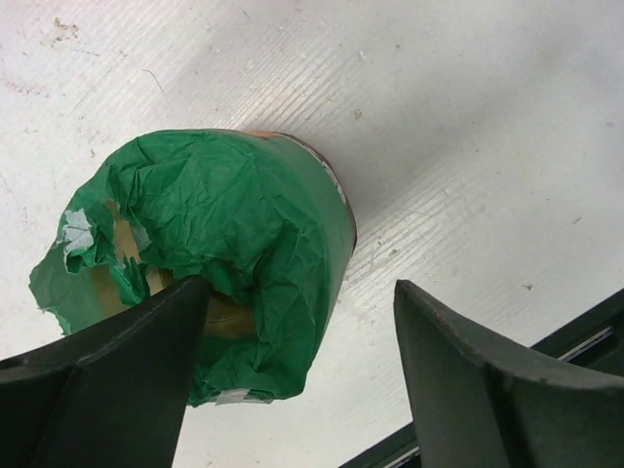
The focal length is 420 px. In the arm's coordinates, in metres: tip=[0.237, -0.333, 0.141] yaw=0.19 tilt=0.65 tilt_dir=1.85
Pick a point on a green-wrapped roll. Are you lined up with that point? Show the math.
Green-wrapped roll: at (234, 235)
Spot straight below the gripper: (298, 287)
Offset right in the image ≈ -0.021 m
Offset up in the image ≈ 0.019 m
Image right, in the arm's axes = (cos(yaw), sin(yaw)) = (cos(0.19), sin(0.19)) = (0.982, 0.189)
Image up, in the arm's axes = (-sin(yaw), cos(yaw)) = (-0.189, 0.982)
Move = offset right · image right + offset up · image up = -0.021 · (0.982, 0.189) + 0.019 · (-0.189, 0.982) = (-0.024, 0.015) m
Target = tip + move = (0.237, -0.333) + (-0.024, 0.015) = (0.213, -0.318) m
Distance to move = √((-0.024)² + 0.015²) = 0.028 m
Lined up (within 0.02 m)? 0.028 ≥ 0.02, so no
